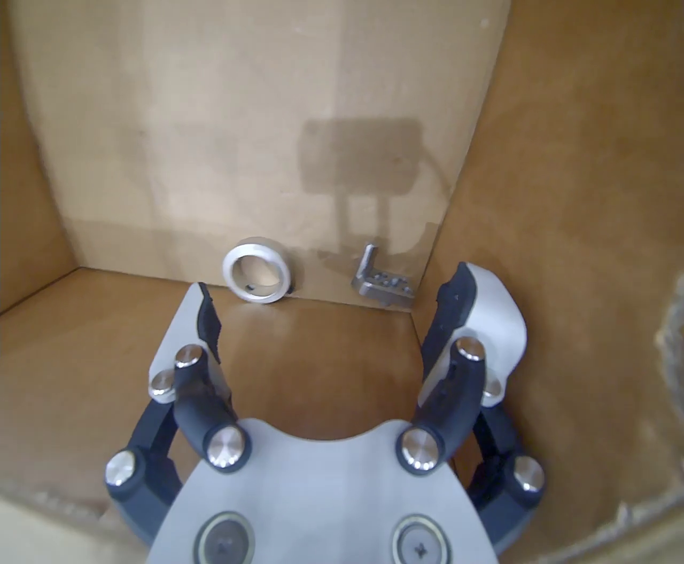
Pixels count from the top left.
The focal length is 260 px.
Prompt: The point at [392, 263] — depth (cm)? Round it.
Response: 18 cm

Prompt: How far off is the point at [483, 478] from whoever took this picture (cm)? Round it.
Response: 7 cm

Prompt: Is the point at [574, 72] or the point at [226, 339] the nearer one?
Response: The point at [574, 72]

